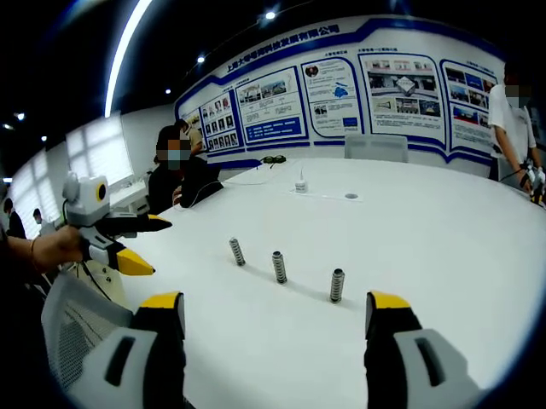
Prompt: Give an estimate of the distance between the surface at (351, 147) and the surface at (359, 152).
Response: Around 0.06 m.

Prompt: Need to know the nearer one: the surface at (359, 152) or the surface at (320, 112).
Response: The surface at (359, 152).

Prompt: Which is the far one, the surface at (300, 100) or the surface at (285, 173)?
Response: The surface at (300, 100).

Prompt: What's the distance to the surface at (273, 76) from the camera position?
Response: Around 2.05 m.

